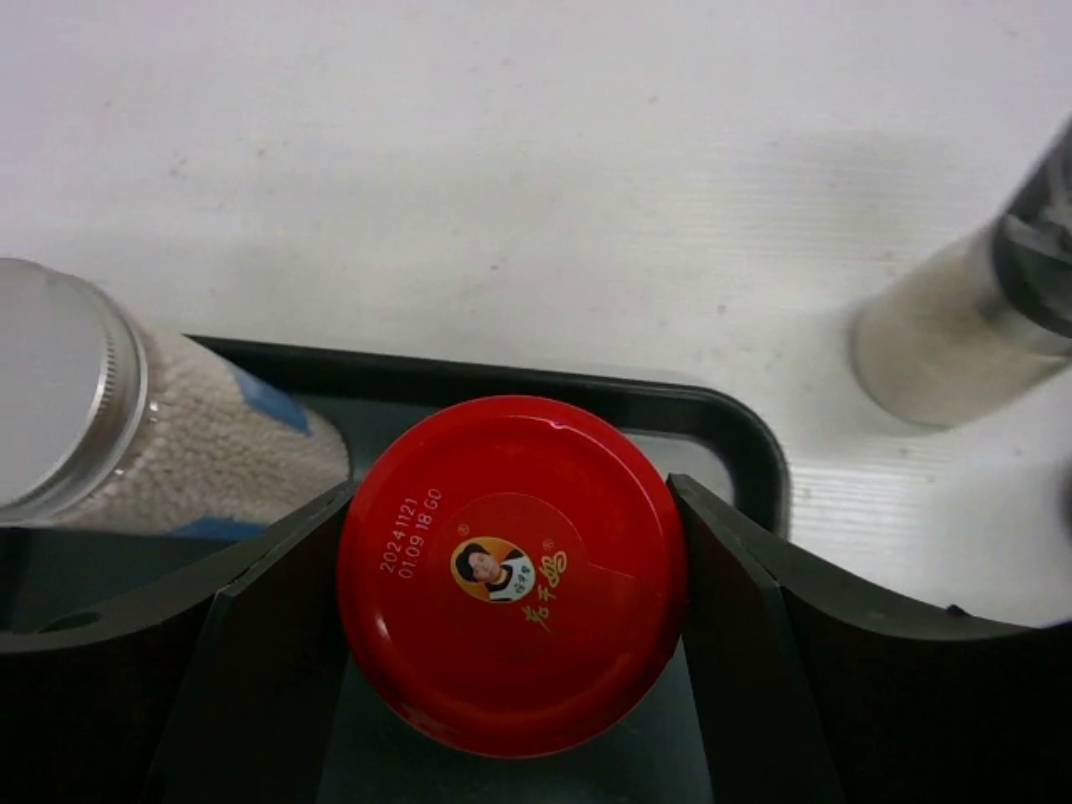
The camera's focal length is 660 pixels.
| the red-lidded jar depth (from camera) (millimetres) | 116 |
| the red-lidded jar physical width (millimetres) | 47 |
